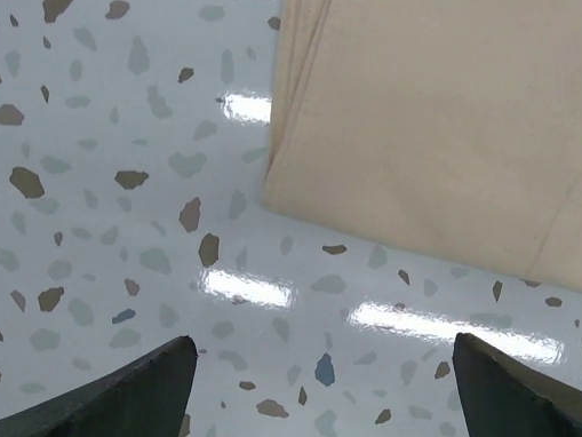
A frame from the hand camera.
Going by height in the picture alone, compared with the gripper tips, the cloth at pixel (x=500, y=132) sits higher.
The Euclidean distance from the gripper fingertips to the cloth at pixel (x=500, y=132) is 17 cm.
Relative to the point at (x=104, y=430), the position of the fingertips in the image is higher.
